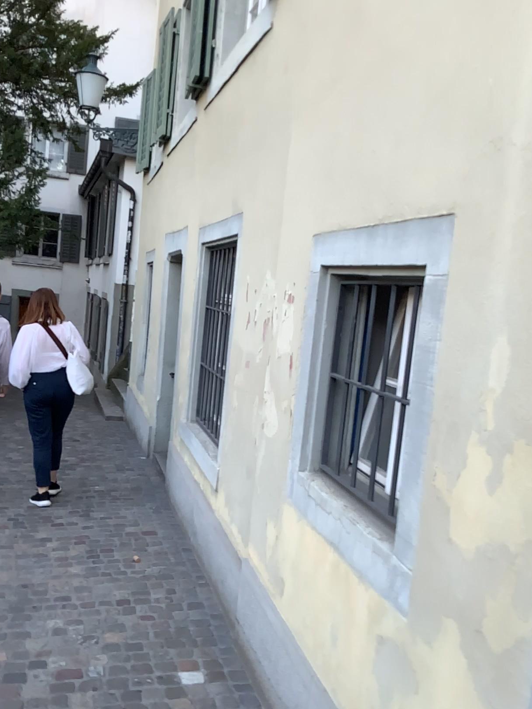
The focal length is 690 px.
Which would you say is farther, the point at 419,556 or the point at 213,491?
the point at 213,491

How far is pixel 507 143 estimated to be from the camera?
4.79ft

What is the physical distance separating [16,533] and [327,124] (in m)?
3.41

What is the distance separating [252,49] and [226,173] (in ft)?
2.59

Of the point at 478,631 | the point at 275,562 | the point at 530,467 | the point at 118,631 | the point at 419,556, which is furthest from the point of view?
the point at 118,631

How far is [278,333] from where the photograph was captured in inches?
124

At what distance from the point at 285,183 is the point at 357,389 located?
44.4 inches

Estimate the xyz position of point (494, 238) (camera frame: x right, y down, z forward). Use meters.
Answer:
(0.49, -0.25, 1.50)

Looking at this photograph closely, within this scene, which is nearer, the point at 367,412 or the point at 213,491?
the point at 367,412

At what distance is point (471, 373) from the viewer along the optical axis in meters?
1.56

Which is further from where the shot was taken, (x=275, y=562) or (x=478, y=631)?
(x=275, y=562)

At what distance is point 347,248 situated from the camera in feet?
7.78

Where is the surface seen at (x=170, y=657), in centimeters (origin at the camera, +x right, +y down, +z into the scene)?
(-42, 134, 305)

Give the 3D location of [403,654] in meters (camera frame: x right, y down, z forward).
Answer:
(0.35, 0.76, 1.76)

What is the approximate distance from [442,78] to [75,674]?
262 centimetres

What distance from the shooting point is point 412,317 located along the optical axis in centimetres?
200

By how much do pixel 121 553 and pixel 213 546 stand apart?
76 centimetres

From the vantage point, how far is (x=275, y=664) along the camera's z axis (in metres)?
2.68

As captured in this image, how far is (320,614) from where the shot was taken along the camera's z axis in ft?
7.56

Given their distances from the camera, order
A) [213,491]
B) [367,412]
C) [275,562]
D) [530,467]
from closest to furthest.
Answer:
[530,467]
[367,412]
[275,562]
[213,491]

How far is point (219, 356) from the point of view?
4.53 metres

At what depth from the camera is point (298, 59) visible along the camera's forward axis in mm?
3044

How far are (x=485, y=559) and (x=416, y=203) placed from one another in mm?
939
